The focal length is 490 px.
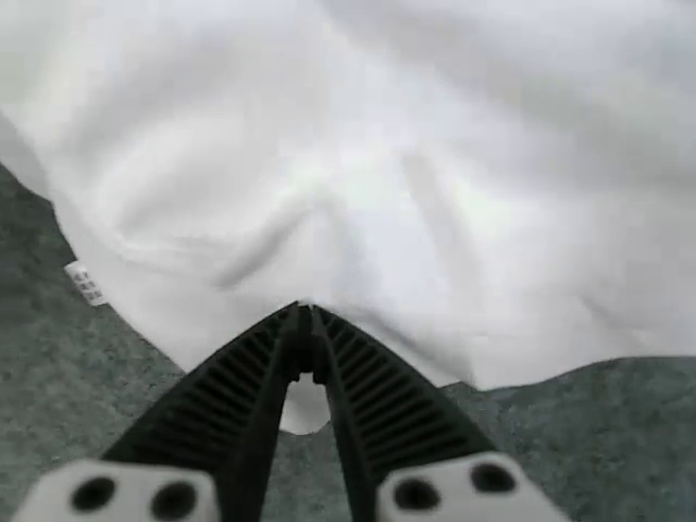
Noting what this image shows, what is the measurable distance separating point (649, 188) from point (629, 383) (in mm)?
73

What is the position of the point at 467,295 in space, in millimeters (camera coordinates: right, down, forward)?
(39, 13, 154)

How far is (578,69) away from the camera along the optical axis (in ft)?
0.413

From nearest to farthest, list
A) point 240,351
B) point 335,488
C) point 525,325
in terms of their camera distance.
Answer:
1. point 240,351
2. point 525,325
3. point 335,488

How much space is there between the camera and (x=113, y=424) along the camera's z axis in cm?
19.3

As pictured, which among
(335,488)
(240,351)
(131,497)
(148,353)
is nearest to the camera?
(131,497)

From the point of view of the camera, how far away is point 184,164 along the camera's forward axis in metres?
0.136

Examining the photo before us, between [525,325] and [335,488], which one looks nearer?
[525,325]

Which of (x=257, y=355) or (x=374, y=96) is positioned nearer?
(x=257, y=355)

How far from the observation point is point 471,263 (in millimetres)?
150

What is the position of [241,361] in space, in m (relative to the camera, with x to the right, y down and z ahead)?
(-0.022, 0.024, 0.110)

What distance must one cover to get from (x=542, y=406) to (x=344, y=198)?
106 millimetres

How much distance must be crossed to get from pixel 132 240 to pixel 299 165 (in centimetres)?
5.4

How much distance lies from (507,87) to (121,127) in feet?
0.335

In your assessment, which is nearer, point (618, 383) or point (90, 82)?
point (90, 82)

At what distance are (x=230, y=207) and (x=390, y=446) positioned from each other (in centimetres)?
8.3

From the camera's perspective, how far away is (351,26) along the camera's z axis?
0.410 feet

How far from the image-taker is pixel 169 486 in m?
0.073

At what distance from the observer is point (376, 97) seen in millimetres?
134

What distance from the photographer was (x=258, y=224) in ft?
0.467

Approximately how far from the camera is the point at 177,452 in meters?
0.083

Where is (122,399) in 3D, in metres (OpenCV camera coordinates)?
(-0.082, 0.055, 0.186)

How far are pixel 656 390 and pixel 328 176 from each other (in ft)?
0.449
